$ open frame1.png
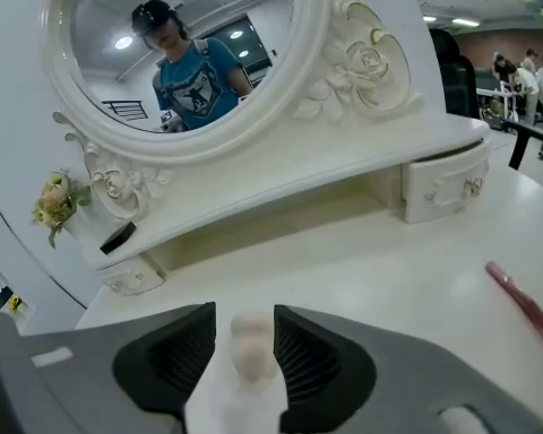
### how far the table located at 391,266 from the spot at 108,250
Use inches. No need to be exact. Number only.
17

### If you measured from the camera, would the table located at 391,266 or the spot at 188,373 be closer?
spot at 188,373

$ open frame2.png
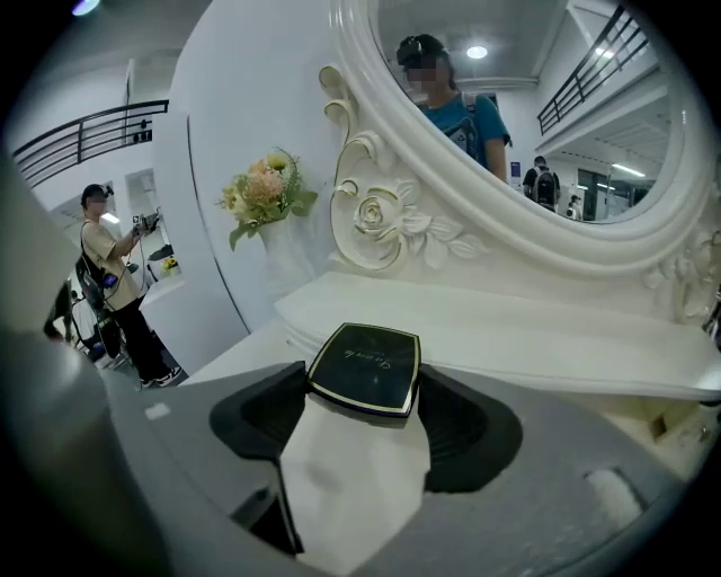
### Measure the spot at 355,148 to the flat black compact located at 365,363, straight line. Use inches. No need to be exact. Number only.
9

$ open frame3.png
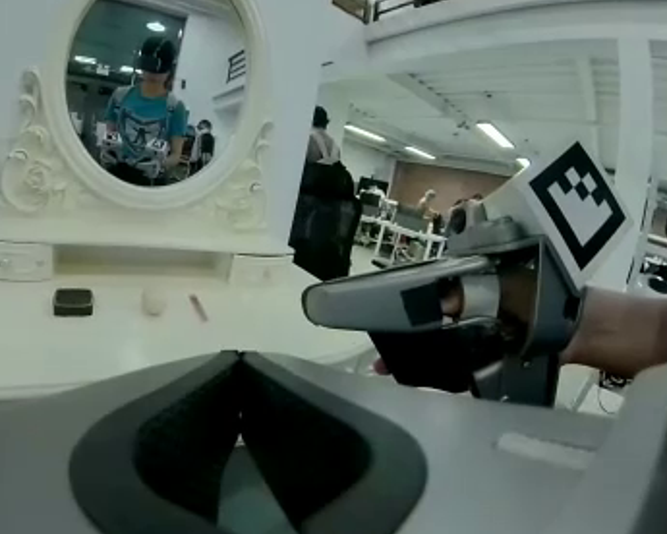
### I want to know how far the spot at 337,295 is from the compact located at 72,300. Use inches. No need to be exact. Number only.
18

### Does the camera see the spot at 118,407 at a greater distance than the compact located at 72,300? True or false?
false

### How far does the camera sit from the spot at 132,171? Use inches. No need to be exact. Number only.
21

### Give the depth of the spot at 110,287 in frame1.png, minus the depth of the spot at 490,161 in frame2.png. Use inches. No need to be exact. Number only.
4

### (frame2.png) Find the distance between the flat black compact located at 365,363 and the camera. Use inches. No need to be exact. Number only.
4

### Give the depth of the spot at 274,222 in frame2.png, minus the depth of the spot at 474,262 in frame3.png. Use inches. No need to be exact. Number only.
4

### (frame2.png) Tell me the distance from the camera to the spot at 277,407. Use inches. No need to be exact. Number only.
3

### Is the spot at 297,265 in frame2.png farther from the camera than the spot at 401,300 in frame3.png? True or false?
true

